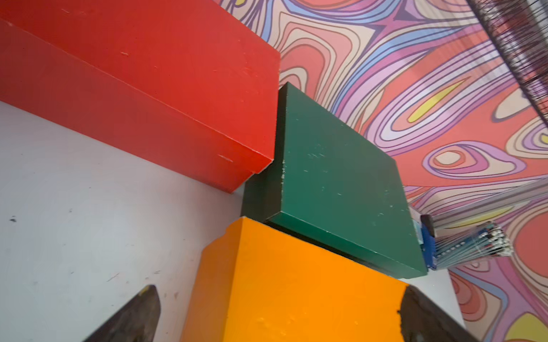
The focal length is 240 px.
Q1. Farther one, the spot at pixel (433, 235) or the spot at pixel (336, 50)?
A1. That would be the spot at pixel (433, 235).

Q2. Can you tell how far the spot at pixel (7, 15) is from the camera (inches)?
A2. Roughly 7.9in from the viewpoint.

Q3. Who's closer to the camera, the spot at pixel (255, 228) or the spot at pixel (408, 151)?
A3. The spot at pixel (255, 228) is the nearer one.

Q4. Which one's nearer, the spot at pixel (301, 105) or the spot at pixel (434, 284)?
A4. The spot at pixel (301, 105) is closest.

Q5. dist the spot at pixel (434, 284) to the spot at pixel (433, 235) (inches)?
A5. Close to 4.9in.

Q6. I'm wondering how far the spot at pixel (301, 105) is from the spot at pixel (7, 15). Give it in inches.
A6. The distance is about 14.0in.

